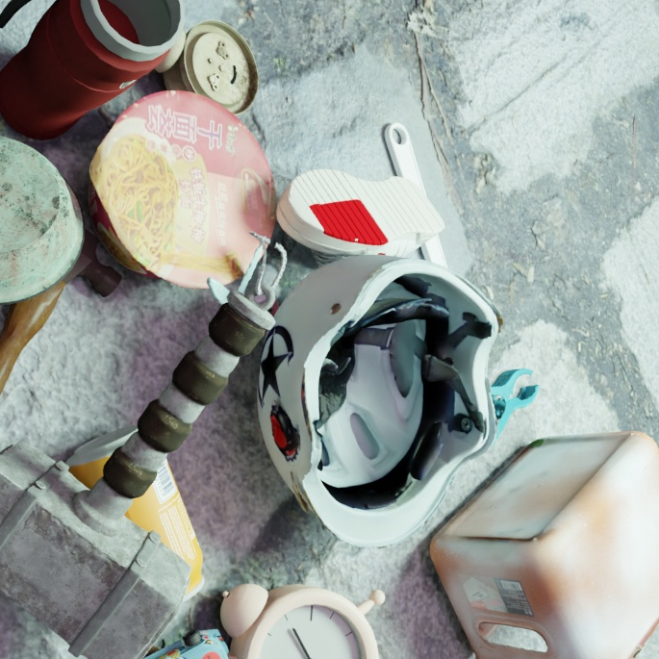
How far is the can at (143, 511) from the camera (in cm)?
73.6
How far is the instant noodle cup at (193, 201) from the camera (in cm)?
80.4
